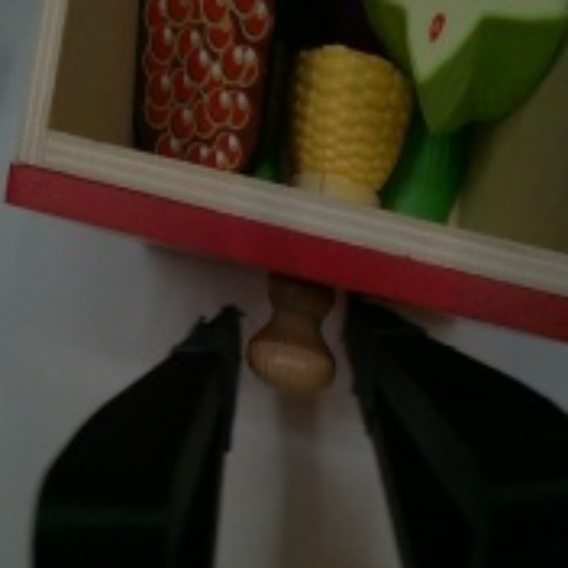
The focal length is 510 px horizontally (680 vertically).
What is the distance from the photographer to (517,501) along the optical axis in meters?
0.07

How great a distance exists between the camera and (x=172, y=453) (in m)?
0.08

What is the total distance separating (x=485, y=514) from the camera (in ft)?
0.24

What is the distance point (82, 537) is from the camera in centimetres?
7.1

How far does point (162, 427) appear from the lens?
0.280 ft

